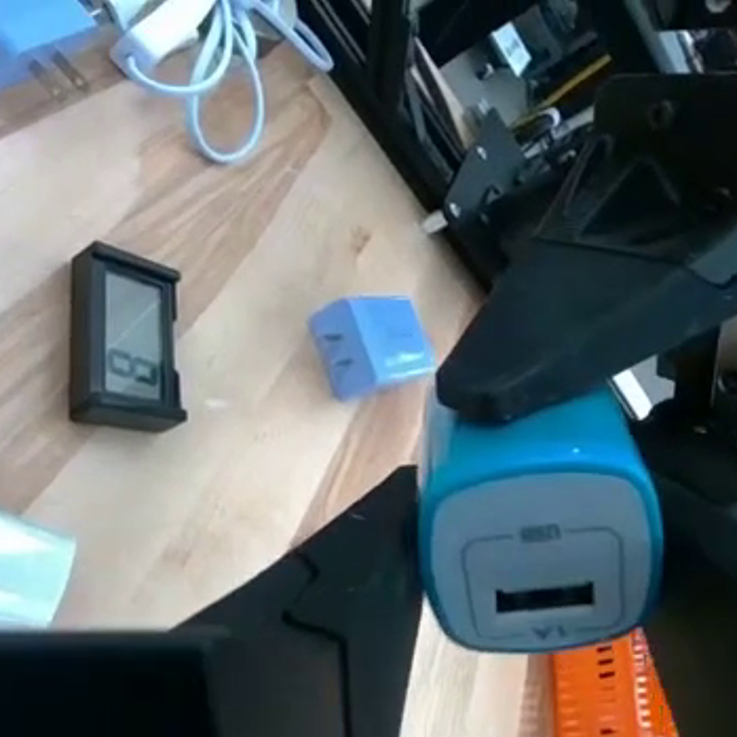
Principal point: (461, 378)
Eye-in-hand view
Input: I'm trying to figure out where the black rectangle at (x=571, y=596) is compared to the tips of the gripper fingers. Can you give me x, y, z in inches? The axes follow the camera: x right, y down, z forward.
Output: [0.1, 0.4, -0.9]
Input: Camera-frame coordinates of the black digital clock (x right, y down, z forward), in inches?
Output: [-4.8, -1.3, 9.7]
